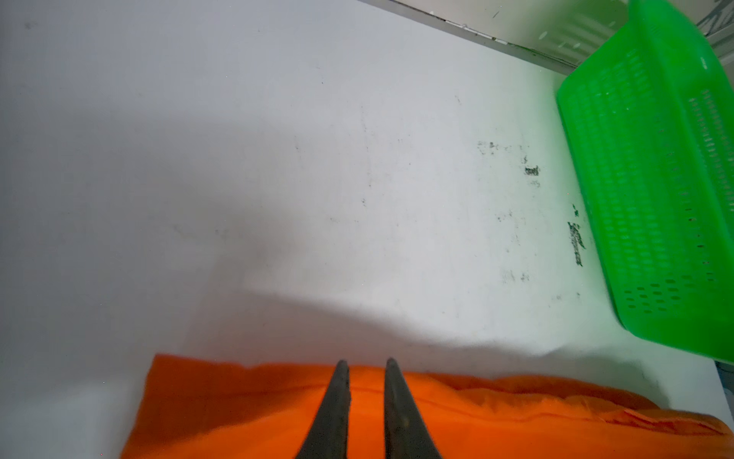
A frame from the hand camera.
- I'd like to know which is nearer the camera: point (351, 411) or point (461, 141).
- Point (351, 411), it seems.
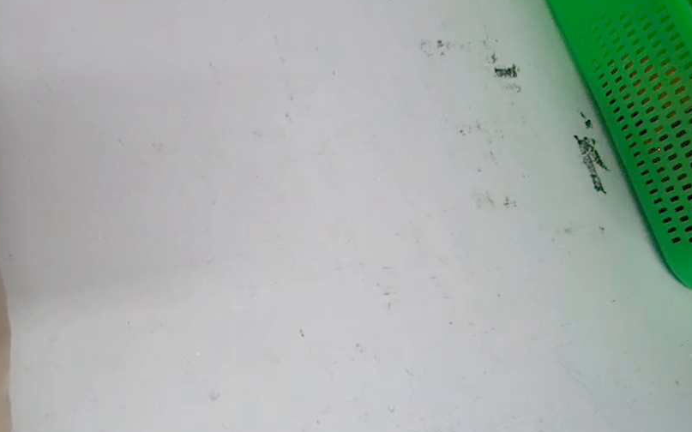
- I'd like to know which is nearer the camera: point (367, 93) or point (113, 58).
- Point (113, 58), it seems.
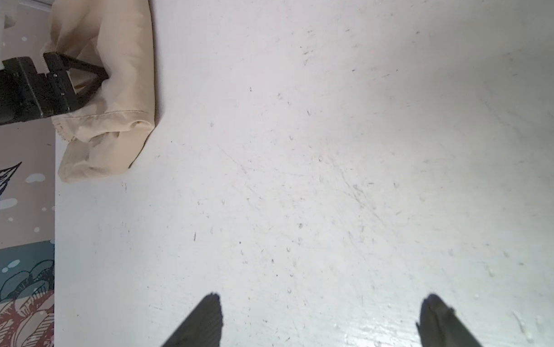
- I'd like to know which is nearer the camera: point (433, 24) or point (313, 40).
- Point (433, 24), it seems.
